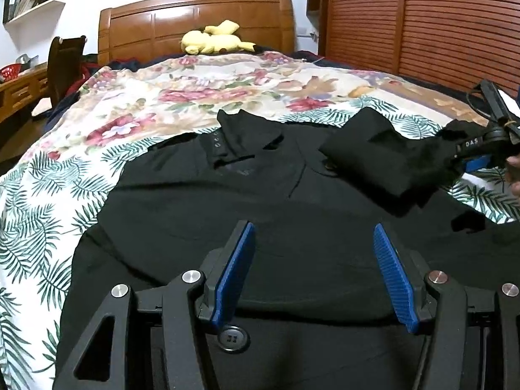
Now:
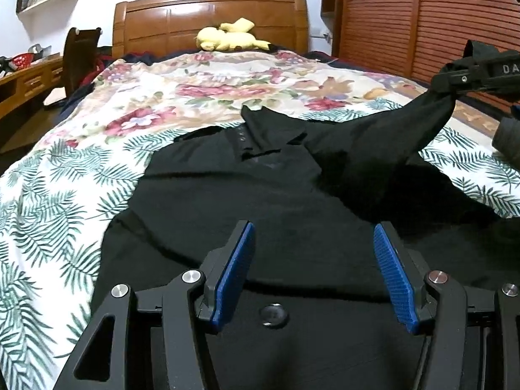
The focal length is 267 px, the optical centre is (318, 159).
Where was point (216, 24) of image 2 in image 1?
[200, 27]
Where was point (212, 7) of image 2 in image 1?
[197, 10]
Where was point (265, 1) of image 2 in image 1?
[249, 1]
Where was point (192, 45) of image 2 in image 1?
[177, 49]
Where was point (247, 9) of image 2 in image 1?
[232, 11]
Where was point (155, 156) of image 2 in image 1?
[128, 166]
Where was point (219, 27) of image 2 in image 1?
[203, 30]
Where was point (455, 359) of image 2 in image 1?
on the gripper
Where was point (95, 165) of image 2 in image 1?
[73, 177]
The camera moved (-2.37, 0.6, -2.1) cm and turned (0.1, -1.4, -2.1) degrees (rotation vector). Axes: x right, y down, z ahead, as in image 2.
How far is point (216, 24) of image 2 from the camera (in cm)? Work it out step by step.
In image 1: (200, 27)
Lens distortion: too large to triangulate
Estimated depth ≈ 151.0 cm
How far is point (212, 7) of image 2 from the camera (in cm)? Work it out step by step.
In image 1: (197, 10)
Lens distortion: too large to triangulate
Estimated depth ≈ 145.2 cm
